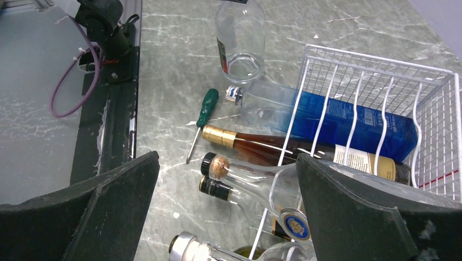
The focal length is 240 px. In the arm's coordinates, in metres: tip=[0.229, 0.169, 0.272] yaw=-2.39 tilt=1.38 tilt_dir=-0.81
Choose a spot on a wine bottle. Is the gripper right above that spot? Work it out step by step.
Wine bottle: at (259, 148)
Going straight down, the gripper lands at: (243, 221)
Offset right in the picture: about 0.029 m
Offset up in the picture: about 0.107 m
Picture right, in the arm's axes = (cos(yaw), sin(yaw)) = (cos(-2.39), sin(-2.39)) = (-0.731, -0.683)
Picture up, in the arm's axes = (-sin(yaw), cos(yaw)) = (0.683, -0.731)
Move = offset right * picture right + offset up * picture up = 0.029 * (-0.731, -0.683) + 0.107 * (0.683, -0.731) = (0.052, -0.098) m
Goal = tip + move = (0.229, 0.169) + (0.052, -0.098) = (0.281, 0.071) m
Length of the move = sqrt(0.052^2 + (-0.098)^2) = 0.111 m
Lined up (within 0.02 m)? 0.111 >= 0.02, so no
